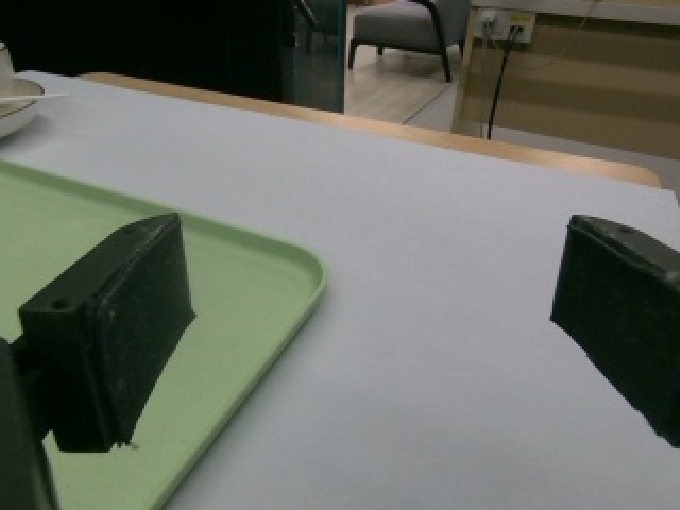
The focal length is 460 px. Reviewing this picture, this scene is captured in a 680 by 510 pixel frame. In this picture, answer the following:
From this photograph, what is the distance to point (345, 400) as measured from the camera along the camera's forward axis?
0.207 m

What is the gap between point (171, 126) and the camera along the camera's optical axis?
1.605 feet

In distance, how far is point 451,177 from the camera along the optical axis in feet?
1.312

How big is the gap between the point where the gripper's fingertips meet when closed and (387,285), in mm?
164

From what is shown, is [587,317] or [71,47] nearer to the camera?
[587,317]

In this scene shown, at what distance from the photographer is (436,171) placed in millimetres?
411

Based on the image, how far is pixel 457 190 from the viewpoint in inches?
14.93

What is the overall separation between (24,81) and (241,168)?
0.264 metres

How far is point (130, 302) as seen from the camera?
0.079m

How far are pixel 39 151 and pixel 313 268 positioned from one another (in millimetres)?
319

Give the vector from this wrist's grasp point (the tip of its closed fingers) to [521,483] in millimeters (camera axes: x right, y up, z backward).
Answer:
(59, -81, -62)

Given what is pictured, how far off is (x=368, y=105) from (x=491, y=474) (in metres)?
2.803

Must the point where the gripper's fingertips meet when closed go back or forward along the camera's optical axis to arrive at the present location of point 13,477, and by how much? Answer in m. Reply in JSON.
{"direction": "back", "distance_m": 0.065}

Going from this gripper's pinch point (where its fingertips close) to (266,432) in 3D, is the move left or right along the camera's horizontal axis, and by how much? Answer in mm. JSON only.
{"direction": "left", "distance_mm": 41}

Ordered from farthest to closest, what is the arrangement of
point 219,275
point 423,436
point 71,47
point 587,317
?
point 71,47, point 219,275, point 423,436, point 587,317

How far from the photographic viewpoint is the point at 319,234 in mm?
323

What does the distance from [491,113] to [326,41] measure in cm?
80.6

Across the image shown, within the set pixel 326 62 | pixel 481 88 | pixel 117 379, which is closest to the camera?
pixel 117 379

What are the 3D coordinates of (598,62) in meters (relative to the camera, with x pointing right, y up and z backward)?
(0.738, 0.550, -1.298)

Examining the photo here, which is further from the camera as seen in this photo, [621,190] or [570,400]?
[621,190]

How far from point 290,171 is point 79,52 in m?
0.996

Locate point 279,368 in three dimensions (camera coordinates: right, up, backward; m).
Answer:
(-0.029, -0.055, -0.222)

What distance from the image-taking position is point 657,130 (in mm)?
1325

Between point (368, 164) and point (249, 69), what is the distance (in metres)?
1.316

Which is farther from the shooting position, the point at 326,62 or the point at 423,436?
the point at 326,62

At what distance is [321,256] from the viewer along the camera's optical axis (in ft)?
0.985

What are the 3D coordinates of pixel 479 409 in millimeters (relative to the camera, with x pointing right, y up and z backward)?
(62, -68, -203)
